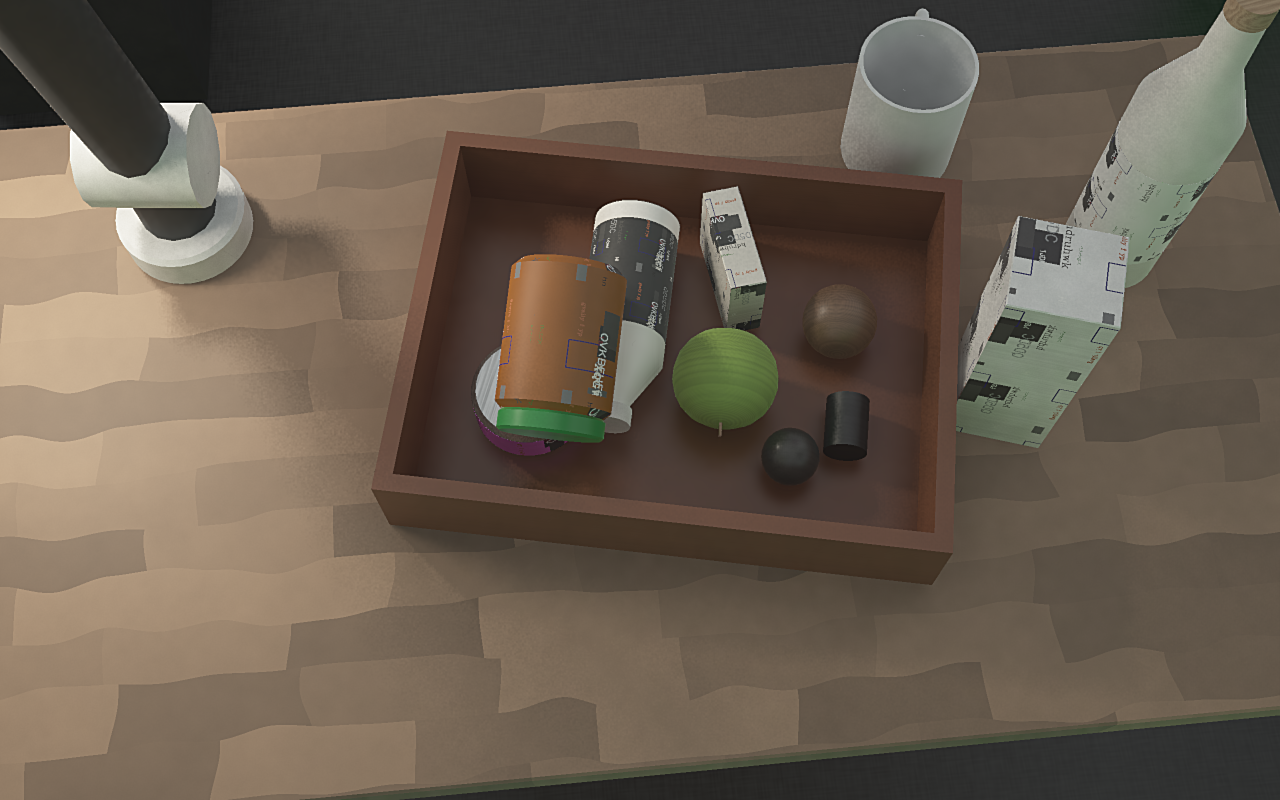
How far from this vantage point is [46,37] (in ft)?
2.66

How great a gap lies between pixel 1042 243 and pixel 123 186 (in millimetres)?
646

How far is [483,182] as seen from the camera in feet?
3.62

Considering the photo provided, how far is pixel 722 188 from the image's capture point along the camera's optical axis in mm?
1071

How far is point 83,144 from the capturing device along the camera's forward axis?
980mm

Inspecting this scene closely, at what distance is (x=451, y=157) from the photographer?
105.5 centimetres

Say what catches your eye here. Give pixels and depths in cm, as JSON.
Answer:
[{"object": "box", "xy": [1039, 329], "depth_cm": 87.7}, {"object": "jar", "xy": [560, 348], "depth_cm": 92.2}]

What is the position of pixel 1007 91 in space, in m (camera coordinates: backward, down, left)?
(-1.170, -0.264, -0.315)

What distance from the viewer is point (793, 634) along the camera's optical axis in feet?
3.20

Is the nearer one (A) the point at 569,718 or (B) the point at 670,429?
(A) the point at 569,718

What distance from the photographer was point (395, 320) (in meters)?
1.08

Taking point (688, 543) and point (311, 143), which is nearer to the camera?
point (688, 543)

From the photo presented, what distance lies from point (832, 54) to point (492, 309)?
131.2cm

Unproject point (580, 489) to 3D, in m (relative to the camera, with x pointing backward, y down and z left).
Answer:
(-1.019, 0.067, 0.044)

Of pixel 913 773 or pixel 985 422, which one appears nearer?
pixel 985 422

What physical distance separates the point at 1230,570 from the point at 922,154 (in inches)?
15.28

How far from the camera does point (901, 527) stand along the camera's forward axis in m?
1.01

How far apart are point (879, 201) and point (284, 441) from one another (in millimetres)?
494
